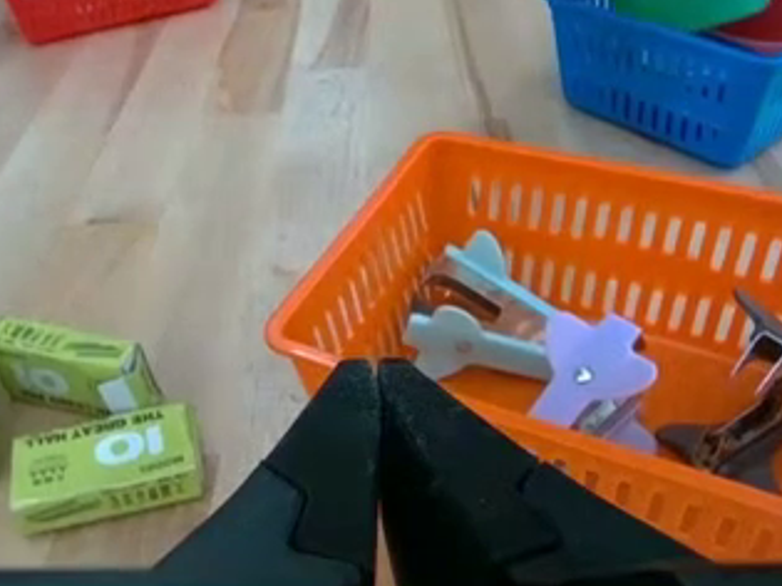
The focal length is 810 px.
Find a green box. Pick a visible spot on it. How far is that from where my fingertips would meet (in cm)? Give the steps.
Where the fingertips would meet: at (395, 407), depth ≈ 10.9 cm
Green box: at (110, 468), depth ≈ 22.7 cm
Ahead = object depth − fingertip depth = 22.7 − 10.9 = 11.8 cm
Right of the fingertips ≈ -6.9 cm
Down from the fingertips ≈ 3.7 cm
Distance = √(ahead² + right² + down²) = √(11.8² + (-6.9)² + 3.7²) = 14.2 cm
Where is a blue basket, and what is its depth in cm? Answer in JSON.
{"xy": [718, 98], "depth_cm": 32.4}
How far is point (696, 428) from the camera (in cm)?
23.5
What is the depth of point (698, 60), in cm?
32.1
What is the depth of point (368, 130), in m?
0.39
